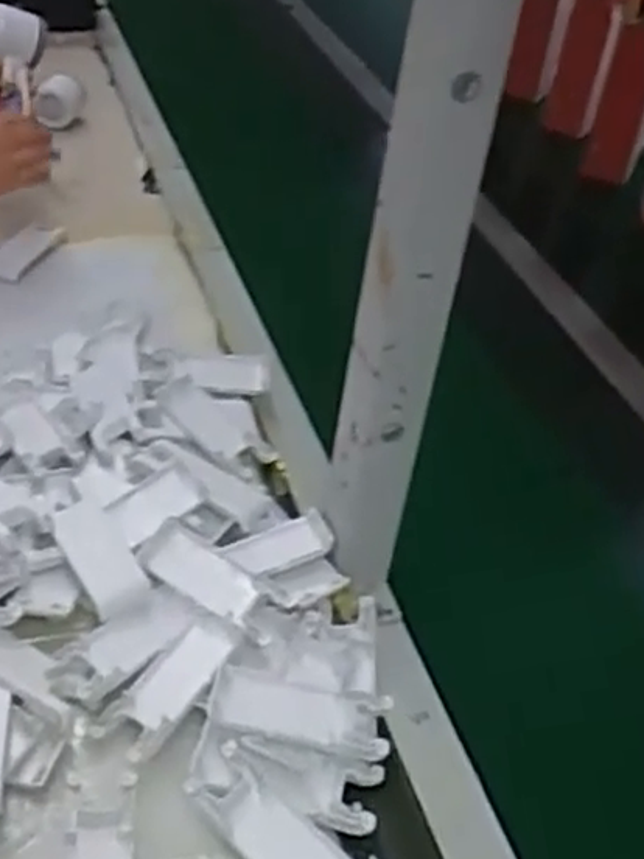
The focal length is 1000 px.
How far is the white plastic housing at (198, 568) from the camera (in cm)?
66.7
